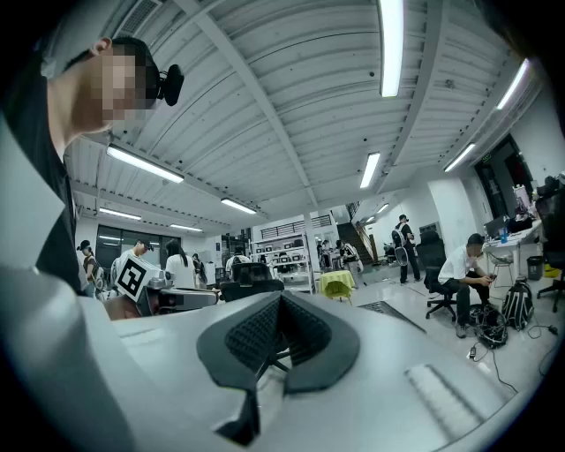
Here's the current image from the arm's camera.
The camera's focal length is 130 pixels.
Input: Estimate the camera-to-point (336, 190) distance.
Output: 12.3 feet
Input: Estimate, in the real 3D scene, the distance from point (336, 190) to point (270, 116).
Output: 10.0 feet
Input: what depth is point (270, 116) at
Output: 4.1 feet
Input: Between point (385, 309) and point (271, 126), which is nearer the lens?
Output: Point (385, 309)
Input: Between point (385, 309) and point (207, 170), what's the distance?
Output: 10.3 feet
